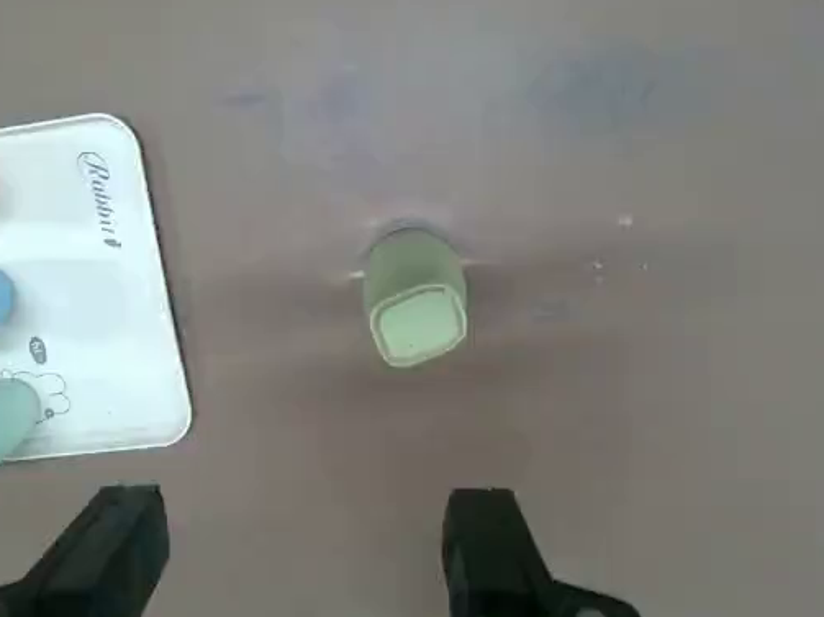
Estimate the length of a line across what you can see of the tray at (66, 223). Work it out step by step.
Actual size ~ 30.9 cm
Opposite edges: (16, 126), (81, 453)
Apparent size = sqrt((81 - 16)**2 + (453 - 126)**2) = 333 px
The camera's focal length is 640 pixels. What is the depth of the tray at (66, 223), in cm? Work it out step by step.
Depth = focal length * actual size / apparent size = 640 * 30.9 / 333 = 59.4 cm
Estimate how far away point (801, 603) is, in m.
0.595
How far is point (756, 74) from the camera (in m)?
0.500
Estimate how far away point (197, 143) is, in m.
0.544
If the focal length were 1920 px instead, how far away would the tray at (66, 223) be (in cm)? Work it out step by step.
Depth = focal length * actual size / apparent size = 1920 * 30.9 / 333 = 178.2 cm
